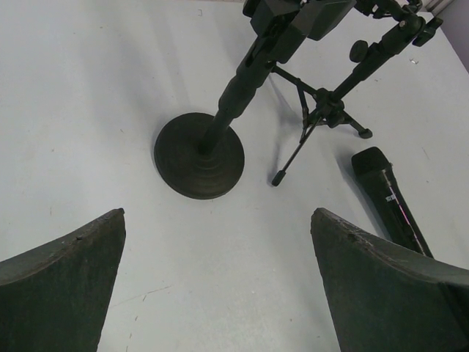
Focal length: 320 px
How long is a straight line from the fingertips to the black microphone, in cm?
About 33.8 cm

